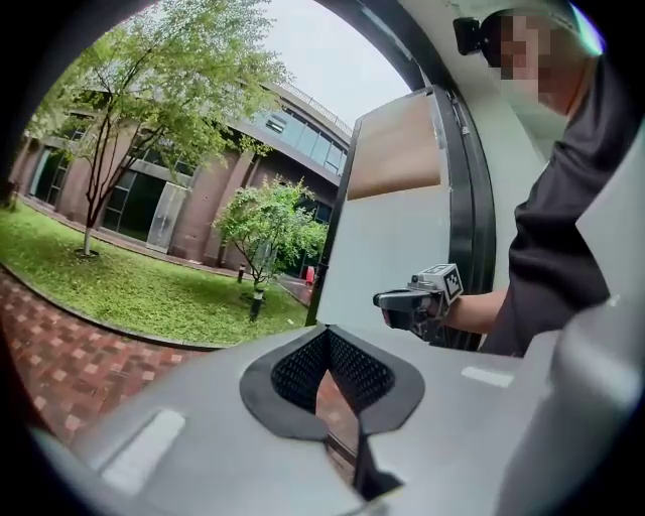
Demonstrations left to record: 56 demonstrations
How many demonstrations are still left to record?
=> There are 56 demonstrations left to record.
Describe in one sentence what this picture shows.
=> A person wearing head-mounted gear and holding a device is beside a dark-framed door, with trees, grass, brick paving and a building outside.
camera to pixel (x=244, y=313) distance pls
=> 2.35 m
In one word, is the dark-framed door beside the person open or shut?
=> Open
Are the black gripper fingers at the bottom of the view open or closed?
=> The gripper is closed, with its fingertips meeting.
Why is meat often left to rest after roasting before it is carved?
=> Resting helps the meat keep more of its juices when it is cut.
